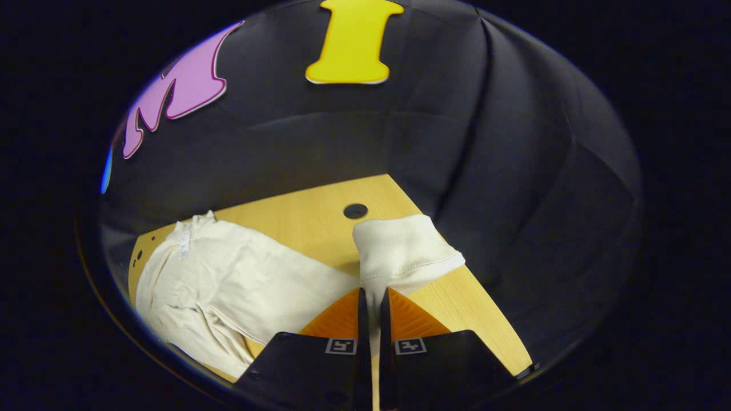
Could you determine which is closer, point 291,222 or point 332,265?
point 332,265

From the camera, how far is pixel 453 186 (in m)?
0.50

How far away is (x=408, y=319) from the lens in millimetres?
89

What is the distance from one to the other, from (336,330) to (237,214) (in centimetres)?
47.1

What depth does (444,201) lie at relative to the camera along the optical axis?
21.37 inches

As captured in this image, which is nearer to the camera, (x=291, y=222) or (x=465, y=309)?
(x=465, y=309)

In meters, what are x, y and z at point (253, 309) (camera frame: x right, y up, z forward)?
(-0.183, -0.182, 0.213)

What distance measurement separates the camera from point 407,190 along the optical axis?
55.2 cm

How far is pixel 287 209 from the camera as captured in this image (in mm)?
418

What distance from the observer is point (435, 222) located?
0.59 meters

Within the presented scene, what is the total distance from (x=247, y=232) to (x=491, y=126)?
0.67 m

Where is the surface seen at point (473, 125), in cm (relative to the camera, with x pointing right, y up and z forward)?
(29.4, 26.3, 38.9)

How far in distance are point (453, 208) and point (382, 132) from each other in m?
0.33

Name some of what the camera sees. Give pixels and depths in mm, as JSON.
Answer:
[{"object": "wooden table", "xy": [308, 220], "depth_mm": 387}]

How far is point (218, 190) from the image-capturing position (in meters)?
0.36

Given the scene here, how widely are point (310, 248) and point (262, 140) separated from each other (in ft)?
0.90

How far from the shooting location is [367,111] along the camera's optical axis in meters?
0.35
